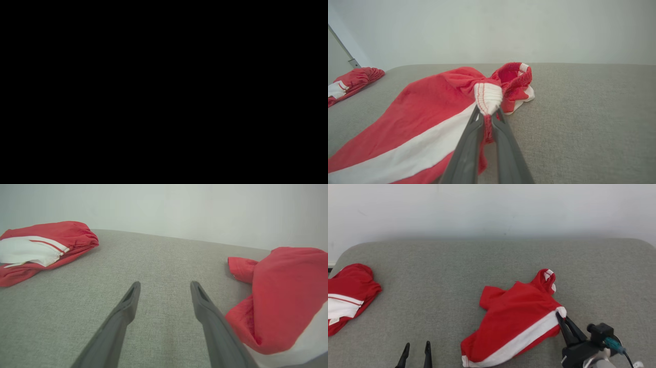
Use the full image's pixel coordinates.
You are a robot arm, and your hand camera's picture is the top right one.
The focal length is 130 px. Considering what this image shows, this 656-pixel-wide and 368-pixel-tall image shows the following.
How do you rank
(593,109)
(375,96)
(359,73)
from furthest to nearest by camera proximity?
1. (359,73)
2. (375,96)
3. (593,109)

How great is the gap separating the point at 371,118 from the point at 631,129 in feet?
1.52

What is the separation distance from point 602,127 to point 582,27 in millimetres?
405

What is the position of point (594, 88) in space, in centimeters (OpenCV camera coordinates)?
(18.9, -2.4, 22.7)

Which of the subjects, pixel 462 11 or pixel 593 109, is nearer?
pixel 593 109

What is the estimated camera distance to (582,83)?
246 mm

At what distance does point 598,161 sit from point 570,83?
15.9cm

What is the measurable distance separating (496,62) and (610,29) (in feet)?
1.36

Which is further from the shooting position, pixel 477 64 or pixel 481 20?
pixel 481 20

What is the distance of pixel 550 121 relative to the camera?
18.5cm

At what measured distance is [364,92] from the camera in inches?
15.09

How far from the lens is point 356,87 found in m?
0.39

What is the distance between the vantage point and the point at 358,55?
0.87 meters

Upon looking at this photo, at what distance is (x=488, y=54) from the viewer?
0.57m

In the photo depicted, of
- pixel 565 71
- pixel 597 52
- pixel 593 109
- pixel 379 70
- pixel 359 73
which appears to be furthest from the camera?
pixel 379 70

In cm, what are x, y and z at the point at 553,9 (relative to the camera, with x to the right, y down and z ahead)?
(20.5, -31.1, 40.6)

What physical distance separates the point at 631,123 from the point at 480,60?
0.56 metres

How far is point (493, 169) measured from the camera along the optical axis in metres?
0.15

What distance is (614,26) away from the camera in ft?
1.23

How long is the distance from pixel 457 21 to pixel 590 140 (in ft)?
2.03

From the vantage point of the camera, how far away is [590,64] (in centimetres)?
32.3

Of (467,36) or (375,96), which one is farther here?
(467,36)

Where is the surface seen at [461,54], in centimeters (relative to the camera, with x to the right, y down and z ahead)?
(-15.2, -24.0, 62.2)
